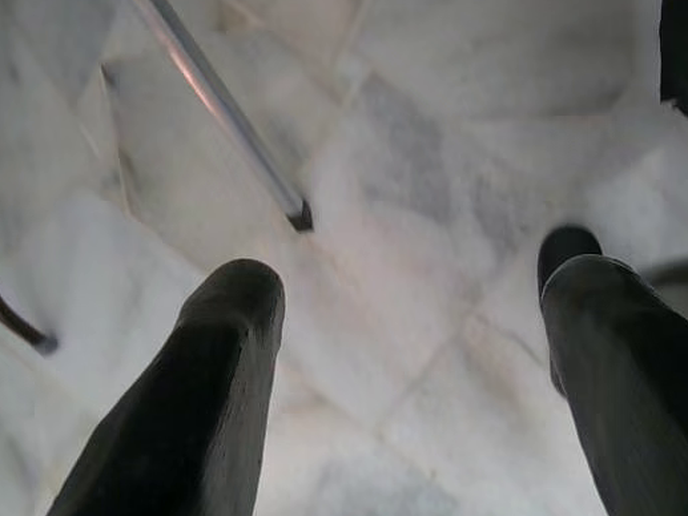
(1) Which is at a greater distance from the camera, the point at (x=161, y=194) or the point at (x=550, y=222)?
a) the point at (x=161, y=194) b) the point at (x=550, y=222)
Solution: a
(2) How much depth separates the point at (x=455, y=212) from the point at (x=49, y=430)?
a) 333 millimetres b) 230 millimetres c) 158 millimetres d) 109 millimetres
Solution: c
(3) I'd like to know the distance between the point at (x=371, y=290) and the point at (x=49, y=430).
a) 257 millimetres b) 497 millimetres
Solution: b
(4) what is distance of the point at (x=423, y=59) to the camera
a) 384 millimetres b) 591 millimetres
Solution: b
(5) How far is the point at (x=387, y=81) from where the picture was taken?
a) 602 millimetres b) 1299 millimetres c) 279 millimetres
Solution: a
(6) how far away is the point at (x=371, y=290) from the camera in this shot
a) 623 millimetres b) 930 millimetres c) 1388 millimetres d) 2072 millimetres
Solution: a
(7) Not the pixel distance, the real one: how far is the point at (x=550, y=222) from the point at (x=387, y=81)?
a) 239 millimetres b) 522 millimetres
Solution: a
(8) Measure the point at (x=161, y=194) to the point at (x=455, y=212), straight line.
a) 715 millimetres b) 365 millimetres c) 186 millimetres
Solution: b
